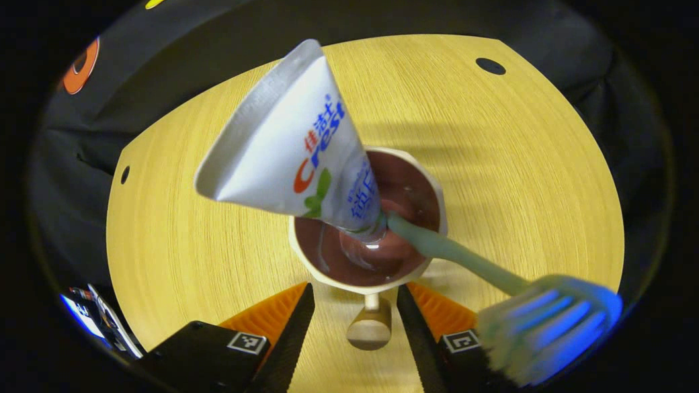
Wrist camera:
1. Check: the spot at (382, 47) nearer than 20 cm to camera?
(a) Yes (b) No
b
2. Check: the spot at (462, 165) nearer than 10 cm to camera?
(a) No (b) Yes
a
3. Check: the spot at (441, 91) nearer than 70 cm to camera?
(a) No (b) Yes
b
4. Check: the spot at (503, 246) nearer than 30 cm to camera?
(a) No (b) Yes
b
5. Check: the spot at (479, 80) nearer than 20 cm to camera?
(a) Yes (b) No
b
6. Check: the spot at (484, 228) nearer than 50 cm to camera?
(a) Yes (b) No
a
